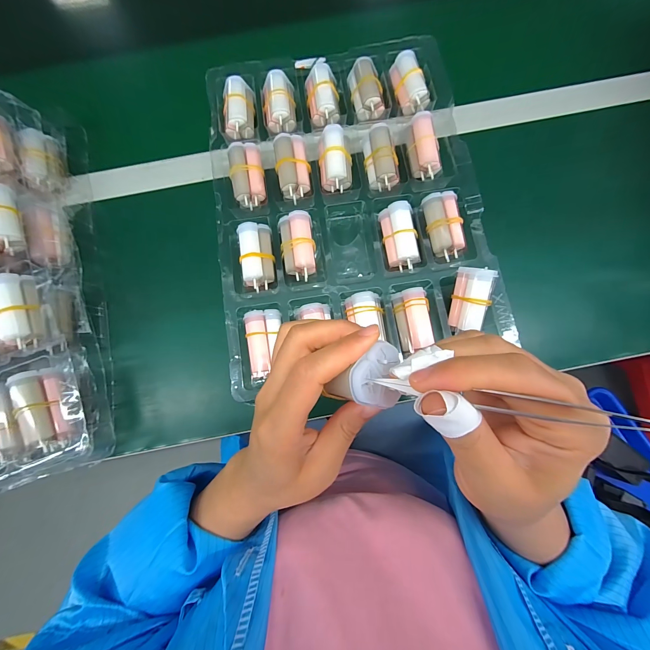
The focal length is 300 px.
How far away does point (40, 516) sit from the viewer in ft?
3.891

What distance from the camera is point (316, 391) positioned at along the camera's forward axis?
0.499 ft

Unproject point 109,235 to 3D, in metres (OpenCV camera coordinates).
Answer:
(-0.251, -0.105, 0.351)

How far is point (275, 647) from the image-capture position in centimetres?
15.8

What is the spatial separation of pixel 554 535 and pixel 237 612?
19.7cm

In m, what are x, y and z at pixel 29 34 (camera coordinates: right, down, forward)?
(-0.734, -0.724, 0.754)

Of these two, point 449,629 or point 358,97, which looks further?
point 358,97

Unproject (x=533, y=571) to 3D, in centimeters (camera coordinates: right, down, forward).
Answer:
(13.2, 15.6, 18.9)

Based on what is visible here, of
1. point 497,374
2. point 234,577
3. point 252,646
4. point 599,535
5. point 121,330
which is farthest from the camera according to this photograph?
point 121,330

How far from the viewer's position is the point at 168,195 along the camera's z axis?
0.361m

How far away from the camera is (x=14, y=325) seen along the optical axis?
0.265 m

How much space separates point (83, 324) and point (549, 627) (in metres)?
0.410

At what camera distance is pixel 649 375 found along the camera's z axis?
0.893 meters

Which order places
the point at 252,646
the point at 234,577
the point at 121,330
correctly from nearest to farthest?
the point at 252,646 < the point at 234,577 < the point at 121,330

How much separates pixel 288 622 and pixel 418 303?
0.253 meters

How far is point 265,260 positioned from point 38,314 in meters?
0.215

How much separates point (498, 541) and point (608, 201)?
0.443m

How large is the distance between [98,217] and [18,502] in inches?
55.39

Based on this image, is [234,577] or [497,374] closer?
[497,374]

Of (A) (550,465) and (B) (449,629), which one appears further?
(B) (449,629)

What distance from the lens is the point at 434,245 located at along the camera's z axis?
0.316m

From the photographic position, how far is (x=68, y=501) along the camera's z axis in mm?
1268

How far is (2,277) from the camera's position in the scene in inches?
10.58
